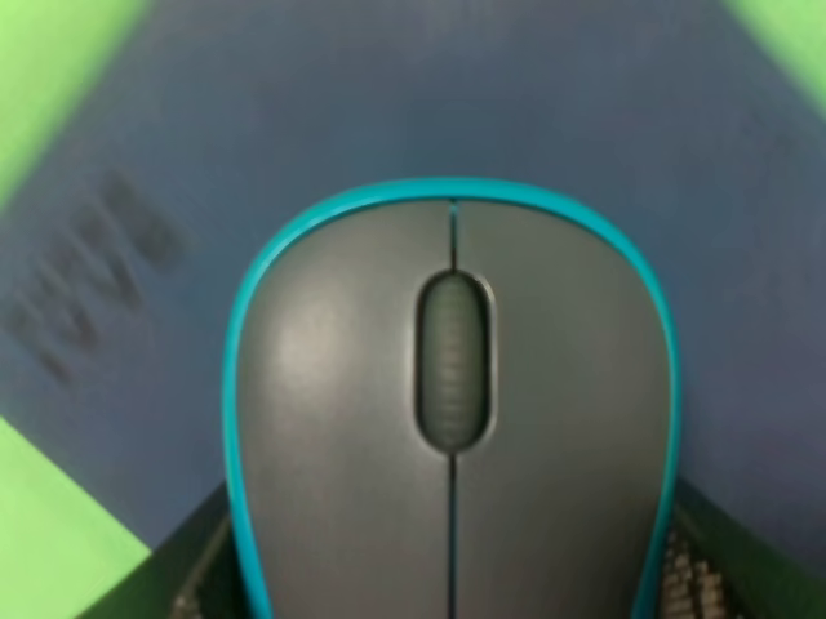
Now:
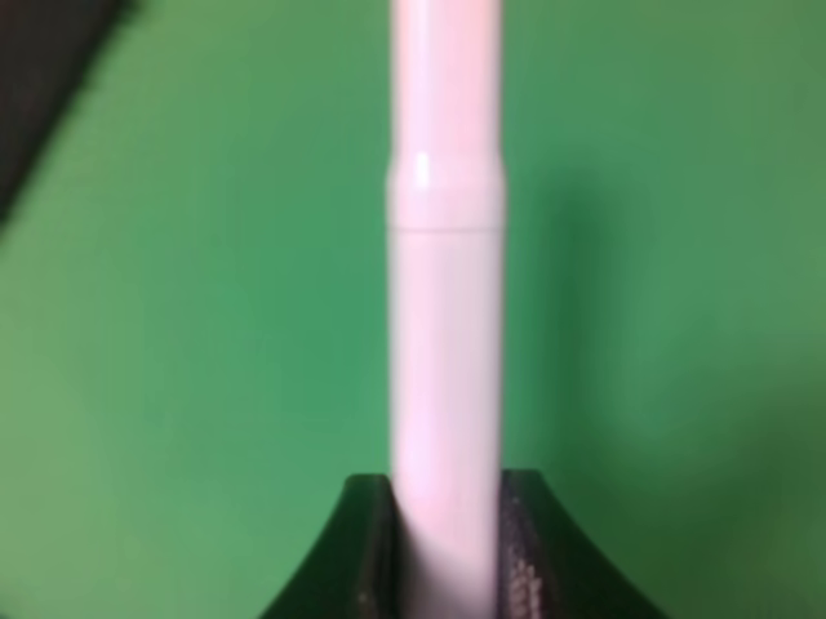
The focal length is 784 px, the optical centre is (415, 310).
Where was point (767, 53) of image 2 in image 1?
out of view
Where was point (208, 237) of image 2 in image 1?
out of view
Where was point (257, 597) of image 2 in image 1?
out of view
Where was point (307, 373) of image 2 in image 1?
out of view
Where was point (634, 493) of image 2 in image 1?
out of view
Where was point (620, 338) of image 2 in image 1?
out of view
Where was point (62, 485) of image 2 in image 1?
out of view
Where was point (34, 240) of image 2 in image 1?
out of view
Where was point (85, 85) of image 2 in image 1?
out of view
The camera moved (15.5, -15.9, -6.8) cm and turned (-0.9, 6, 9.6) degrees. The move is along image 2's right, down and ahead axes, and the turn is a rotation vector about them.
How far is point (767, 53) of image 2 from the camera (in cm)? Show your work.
In image 1: out of view, so can't triangulate
Depth by eye ~ 21.7 cm
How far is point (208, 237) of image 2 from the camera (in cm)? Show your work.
In image 1: out of view, so can't triangulate
Depth by eye ~ 21.7 cm
